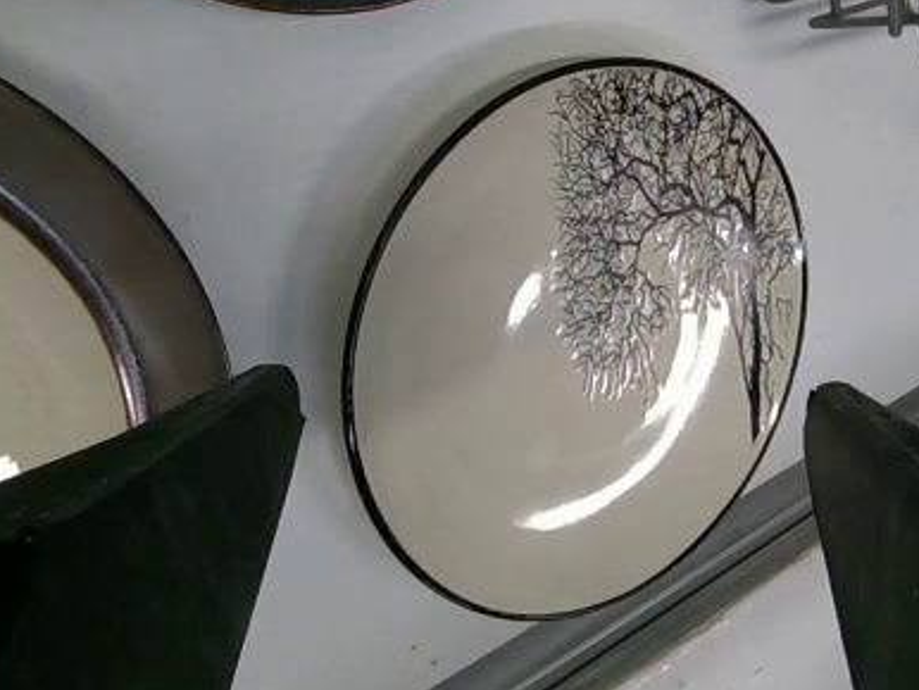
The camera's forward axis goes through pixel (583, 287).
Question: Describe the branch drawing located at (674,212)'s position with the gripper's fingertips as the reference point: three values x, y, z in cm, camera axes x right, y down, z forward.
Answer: (4.3, -4.6, 22.6)

